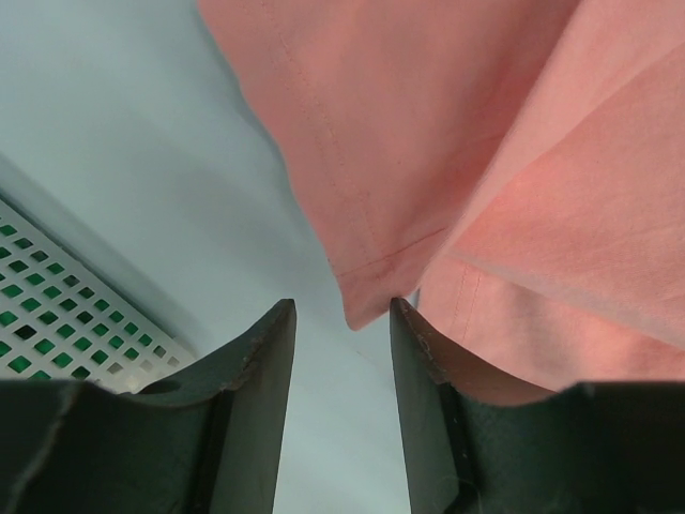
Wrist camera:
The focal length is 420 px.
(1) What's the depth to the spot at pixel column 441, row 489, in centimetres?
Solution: 7.6 cm
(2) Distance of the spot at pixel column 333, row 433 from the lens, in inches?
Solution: 11.0 in
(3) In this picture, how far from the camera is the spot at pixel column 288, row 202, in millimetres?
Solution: 196 mm
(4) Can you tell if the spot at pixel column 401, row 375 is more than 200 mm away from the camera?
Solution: no
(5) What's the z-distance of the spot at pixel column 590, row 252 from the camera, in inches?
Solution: 6.1 in
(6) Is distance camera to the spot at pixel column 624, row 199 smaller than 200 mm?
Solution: yes
